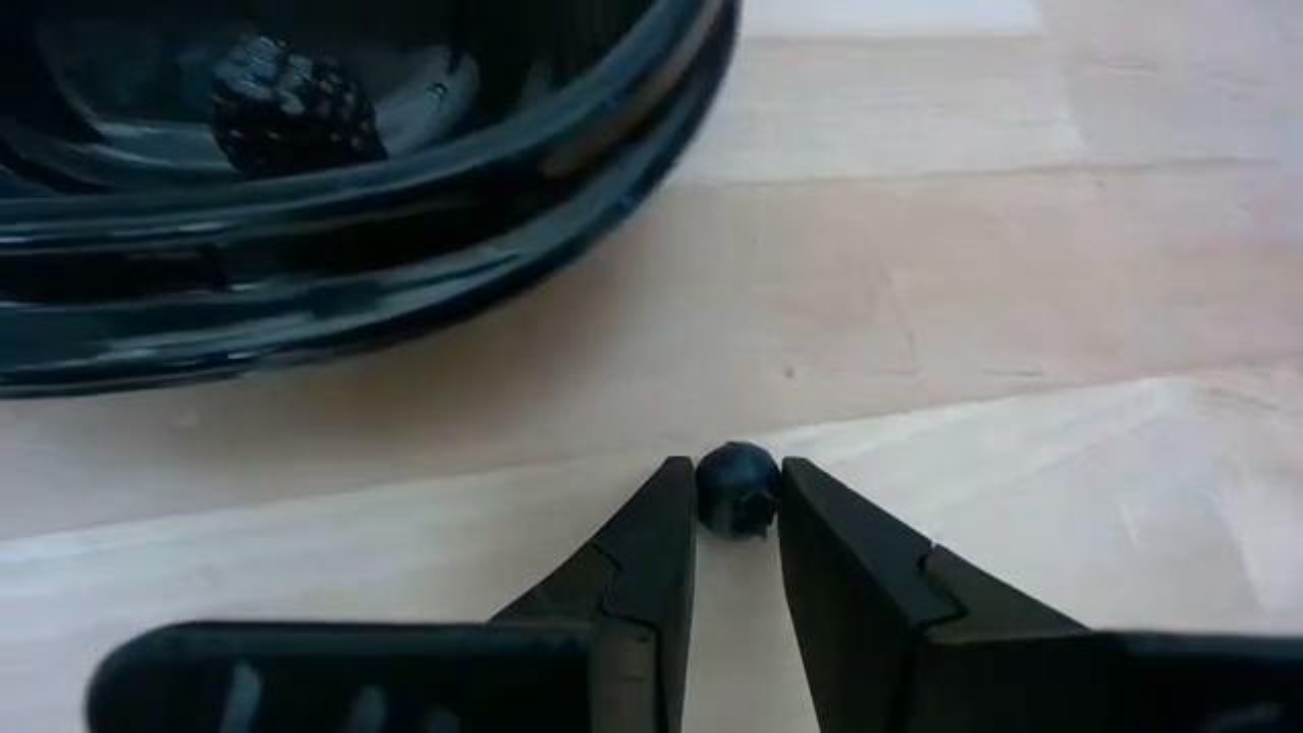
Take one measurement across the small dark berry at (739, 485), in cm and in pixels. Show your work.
Physical size ≈ 1.5 cm
Edge pixels: (739, 442), (739, 538)
Size in the image = 538 - 442 = 96 px
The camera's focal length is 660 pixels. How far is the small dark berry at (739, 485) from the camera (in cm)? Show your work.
Distance = focal length · physical size / size in the image = 660 · 1.5 / 96 = 10.3 cm
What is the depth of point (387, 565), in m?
0.097
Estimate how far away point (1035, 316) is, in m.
0.128
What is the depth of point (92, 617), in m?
0.088
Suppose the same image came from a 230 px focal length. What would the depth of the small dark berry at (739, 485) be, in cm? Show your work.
Distance = focal length · physical size / size in the image = 230 · 1.5 / 96 = 3.6 cm
